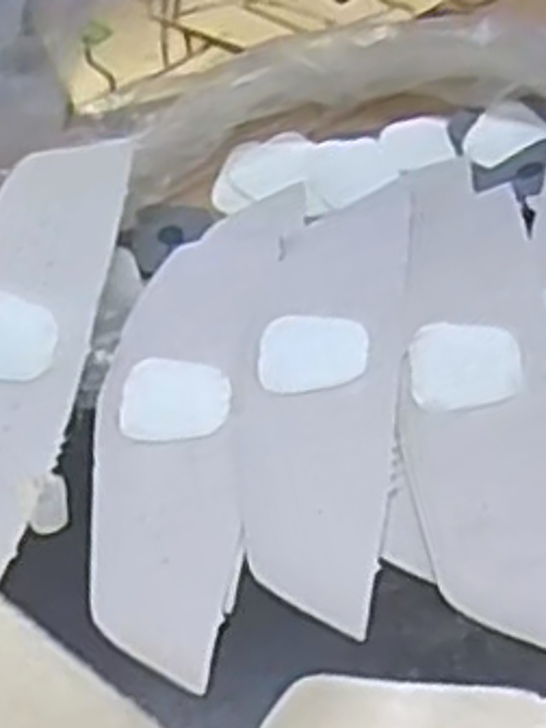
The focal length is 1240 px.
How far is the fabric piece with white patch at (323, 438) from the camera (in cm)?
44.5
